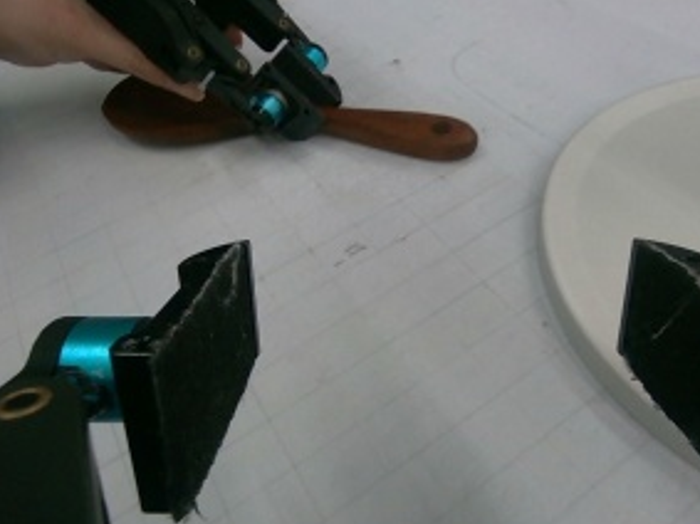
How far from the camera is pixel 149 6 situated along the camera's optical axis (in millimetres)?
229

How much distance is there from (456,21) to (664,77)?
13.2 centimetres

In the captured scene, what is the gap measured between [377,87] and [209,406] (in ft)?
0.841

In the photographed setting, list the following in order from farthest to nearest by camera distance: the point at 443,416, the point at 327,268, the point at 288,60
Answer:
the point at 288,60
the point at 327,268
the point at 443,416

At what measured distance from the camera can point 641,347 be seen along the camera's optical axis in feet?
0.306

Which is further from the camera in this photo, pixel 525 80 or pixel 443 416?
pixel 525 80

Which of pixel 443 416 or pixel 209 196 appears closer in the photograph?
pixel 443 416

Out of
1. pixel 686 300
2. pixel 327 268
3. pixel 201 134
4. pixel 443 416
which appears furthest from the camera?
pixel 201 134

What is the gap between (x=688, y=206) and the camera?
20.1 cm

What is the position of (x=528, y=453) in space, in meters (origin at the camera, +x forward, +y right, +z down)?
(0.166, 0.056, 0.060)

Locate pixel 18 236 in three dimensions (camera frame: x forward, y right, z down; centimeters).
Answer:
(27.4, -16.3, -1.3)

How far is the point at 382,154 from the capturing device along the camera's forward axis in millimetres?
267

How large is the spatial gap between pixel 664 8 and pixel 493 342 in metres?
0.260

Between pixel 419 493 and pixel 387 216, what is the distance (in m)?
0.118

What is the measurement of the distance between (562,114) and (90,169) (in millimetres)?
251

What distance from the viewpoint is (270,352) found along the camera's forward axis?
20.6cm

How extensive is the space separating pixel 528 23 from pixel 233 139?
0.193m

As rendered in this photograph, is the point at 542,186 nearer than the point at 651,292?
No

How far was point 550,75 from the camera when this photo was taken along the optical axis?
286 mm

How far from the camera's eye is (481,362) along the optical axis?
0.188 metres

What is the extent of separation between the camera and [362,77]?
31.4 centimetres

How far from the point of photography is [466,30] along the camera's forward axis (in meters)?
0.329

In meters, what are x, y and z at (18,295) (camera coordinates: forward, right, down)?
(0.248, -0.147, 0.015)
